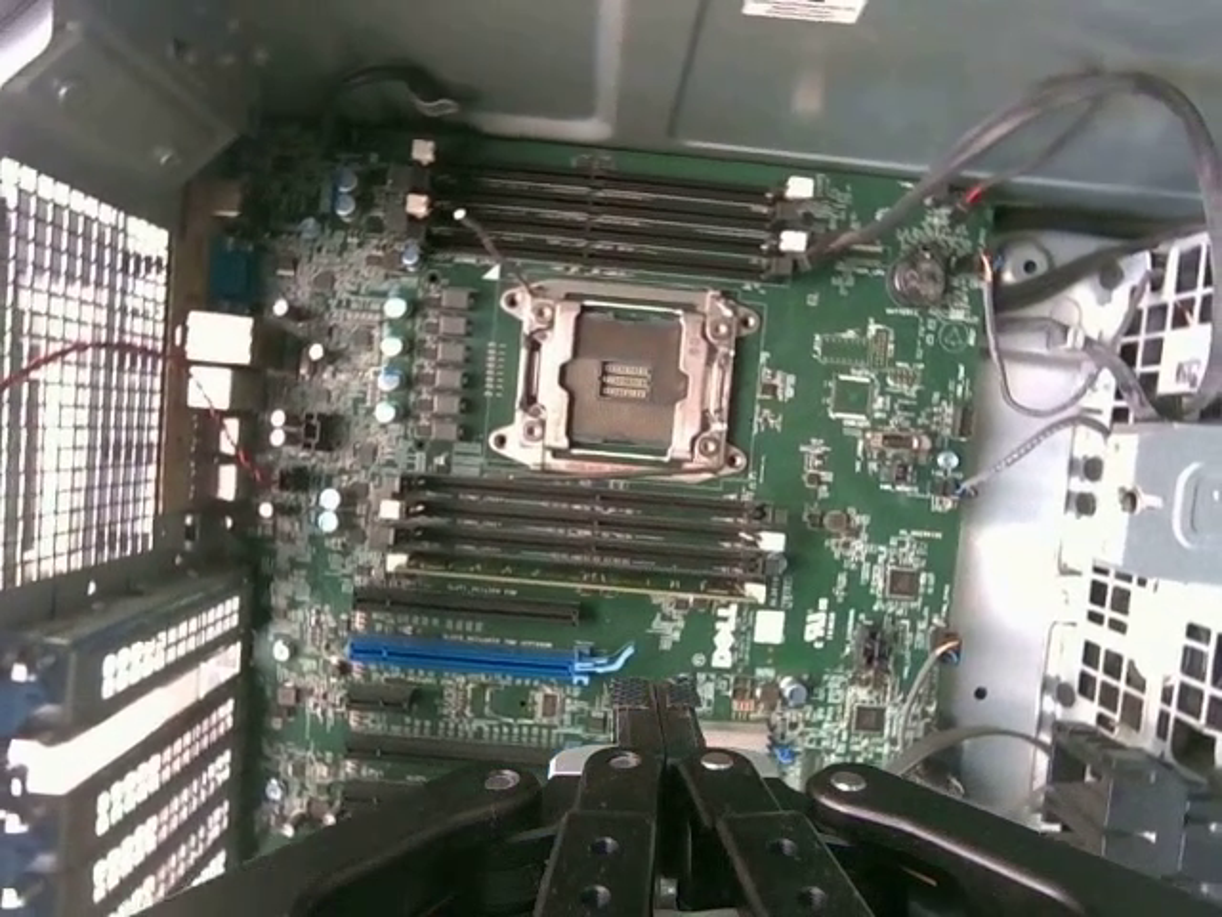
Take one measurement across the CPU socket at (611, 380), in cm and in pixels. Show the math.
Real size ≈ 8.5 cm
Opposite edges: (519, 373), (731, 390)
Size in the image = √((731 − 519)² + (390 − 373)²) = 213 px
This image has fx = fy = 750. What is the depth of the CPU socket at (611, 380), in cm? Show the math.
Depth = focal length × real size ÷ size in the image = 750 × 8.5 ÷ 213 = 29.9 cm
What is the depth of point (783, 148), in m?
0.292
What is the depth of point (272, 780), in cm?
31.2
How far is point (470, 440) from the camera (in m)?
0.307
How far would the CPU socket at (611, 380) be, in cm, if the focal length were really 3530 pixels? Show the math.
Depth = focal length × real size ÷ size in the image = 3530 × 8.5 ÷ 213 = 140.9 cm
